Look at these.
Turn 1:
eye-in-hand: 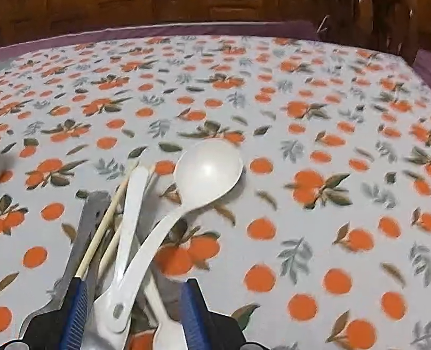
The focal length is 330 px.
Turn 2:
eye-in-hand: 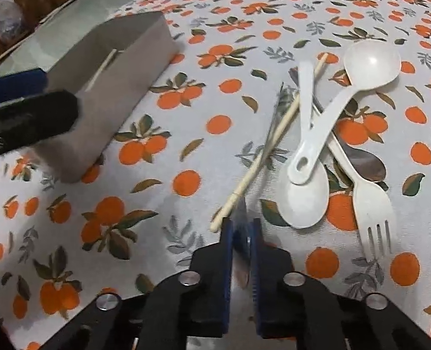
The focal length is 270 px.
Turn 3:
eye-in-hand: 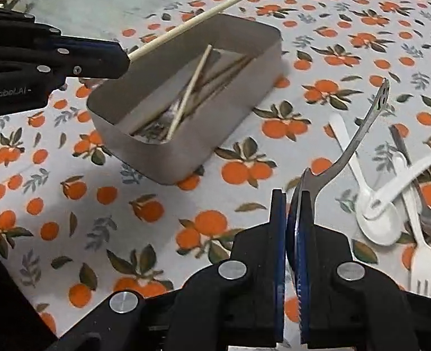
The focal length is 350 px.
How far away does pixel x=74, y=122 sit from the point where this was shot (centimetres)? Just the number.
38.5

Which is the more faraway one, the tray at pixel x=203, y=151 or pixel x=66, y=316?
tray at pixel x=203, y=151

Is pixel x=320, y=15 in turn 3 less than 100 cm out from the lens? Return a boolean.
True

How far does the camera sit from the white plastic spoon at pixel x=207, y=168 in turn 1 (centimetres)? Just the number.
26.5

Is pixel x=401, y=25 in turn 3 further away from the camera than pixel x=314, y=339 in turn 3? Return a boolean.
True

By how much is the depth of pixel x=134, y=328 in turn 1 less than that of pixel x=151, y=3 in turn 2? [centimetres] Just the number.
27.2

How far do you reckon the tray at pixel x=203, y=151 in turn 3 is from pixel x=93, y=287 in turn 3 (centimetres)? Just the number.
15.4

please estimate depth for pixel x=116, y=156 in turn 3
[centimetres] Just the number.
33.9

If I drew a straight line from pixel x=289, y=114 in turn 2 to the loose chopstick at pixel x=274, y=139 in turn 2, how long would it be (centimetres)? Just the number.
2.5

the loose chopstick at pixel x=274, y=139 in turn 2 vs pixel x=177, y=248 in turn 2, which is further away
loose chopstick at pixel x=274, y=139 in turn 2

